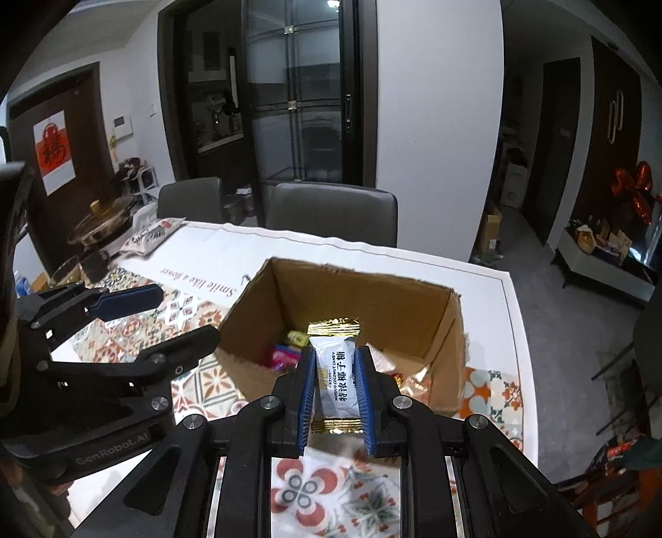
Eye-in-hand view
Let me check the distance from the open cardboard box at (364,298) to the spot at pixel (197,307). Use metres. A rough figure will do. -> ~0.36 metres
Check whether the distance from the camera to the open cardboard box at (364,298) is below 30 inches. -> Yes
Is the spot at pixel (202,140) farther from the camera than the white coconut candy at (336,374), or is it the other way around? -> The spot at pixel (202,140)
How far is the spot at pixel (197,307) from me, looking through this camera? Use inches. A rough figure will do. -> ~19 inches
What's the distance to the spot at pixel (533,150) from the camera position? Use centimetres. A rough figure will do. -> ~211 centimetres
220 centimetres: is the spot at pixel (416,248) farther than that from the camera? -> No
